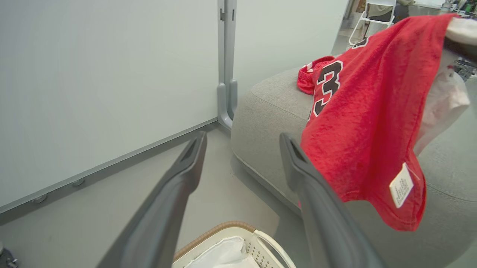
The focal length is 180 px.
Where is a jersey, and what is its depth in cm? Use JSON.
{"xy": [373, 83], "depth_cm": 19.3}
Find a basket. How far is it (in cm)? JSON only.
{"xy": [229, 229], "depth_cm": 37.5}
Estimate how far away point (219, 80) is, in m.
0.734
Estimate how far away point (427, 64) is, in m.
0.149
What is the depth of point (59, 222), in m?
0.476
